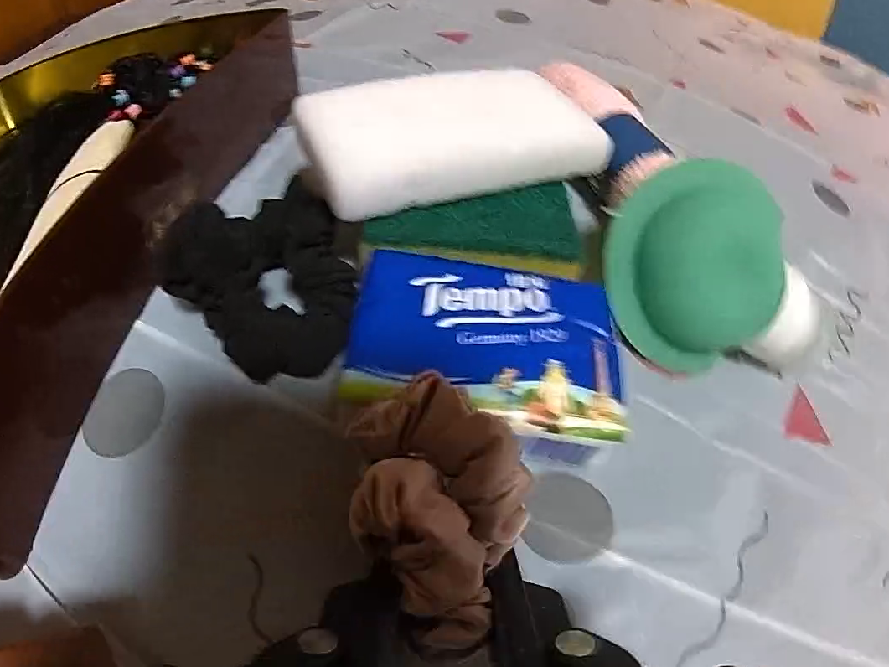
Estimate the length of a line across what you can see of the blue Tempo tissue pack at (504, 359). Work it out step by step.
Physical span ~ 7.0 cm
Edge pixels: (351, 332), (621, 380)
Apparent span = sqrt((621 - 351)**2 + (380 - 332)**2) = 274 px
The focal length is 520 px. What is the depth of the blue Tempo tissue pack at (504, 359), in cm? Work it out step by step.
Depth = focal length * physical span / apparent span = 520 * 7.0 / 274 = 13.3 cm
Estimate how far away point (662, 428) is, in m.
0.151
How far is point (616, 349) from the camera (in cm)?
13.4
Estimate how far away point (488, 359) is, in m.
0.127
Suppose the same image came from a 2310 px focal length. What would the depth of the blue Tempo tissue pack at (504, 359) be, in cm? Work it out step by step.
Depth = focal length * physical span / apparent span = 2310 * 7.0 / 274 = 59.0 cm
